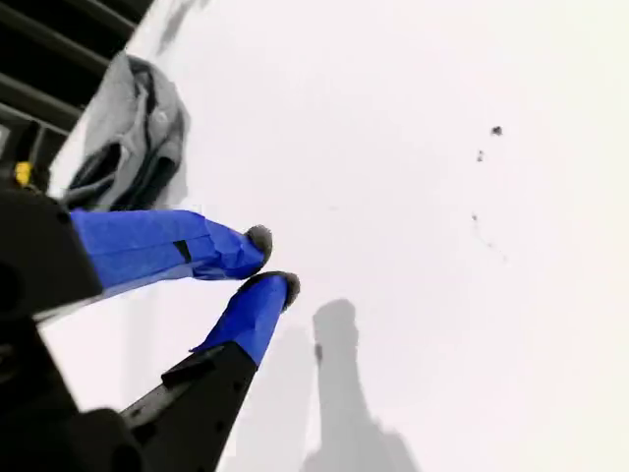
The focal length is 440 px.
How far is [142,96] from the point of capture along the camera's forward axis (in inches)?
14.13

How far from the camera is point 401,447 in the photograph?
126mm

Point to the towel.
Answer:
(133, 129)

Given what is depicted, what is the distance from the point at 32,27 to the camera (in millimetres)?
2335

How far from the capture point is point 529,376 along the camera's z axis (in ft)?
0.354

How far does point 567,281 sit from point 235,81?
257 millimetres

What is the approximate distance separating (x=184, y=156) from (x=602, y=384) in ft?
0.962

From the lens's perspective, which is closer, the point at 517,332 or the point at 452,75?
the point at 517,332

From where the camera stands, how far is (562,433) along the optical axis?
99mm

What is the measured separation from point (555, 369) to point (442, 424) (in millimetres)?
33

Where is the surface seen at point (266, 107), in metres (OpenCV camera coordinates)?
(-0.030, -0.074, 0.256)

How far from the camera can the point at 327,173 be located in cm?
19.2

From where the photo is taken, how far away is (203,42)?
1.253 ft

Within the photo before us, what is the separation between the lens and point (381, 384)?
13.7 cm

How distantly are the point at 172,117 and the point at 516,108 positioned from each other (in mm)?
277

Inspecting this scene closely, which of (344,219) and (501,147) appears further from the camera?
(344,219)

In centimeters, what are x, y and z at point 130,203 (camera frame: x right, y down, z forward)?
(-14.4, -2.5, 34.2)

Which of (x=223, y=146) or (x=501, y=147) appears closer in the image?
(x=501, y=147)
